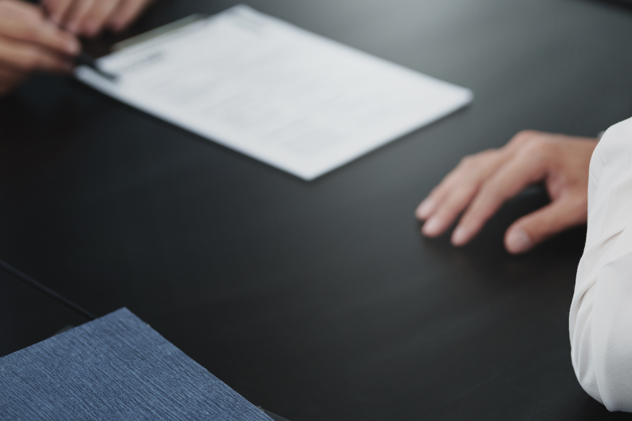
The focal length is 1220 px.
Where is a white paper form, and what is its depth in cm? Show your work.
Location: (275, 91)
Endpoints: (79, 67), (465, 103)
Span in the image = sqrt((465 - 79)^2 + (103 - 67)^2) = 388 px
Actual span: about 32.5 cm
Distance = focal length * actual span / span in the image = 1220 * 32.5 / 388 = 102.2 cm
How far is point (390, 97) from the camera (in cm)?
101.2
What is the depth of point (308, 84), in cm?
103.3
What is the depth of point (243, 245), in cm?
83.5
